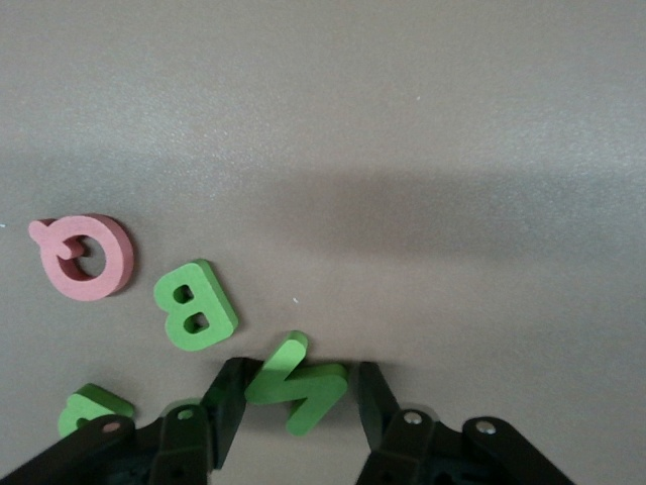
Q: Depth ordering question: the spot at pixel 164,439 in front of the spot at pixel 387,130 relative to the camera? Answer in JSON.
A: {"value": true}
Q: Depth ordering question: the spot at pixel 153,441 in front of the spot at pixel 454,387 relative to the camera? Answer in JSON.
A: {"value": true}
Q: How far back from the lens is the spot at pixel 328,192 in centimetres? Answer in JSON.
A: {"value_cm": 14.2}
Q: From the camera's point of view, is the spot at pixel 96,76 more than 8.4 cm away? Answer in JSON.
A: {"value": true}
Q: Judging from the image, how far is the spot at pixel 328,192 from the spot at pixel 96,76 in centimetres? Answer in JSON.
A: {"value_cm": 9.4}
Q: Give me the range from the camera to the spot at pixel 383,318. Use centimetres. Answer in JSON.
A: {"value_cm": 14.9}
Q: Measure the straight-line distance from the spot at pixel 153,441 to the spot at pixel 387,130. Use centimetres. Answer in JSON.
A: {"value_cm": 12.2}
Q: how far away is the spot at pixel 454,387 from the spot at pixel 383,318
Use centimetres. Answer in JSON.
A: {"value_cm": 4.0}
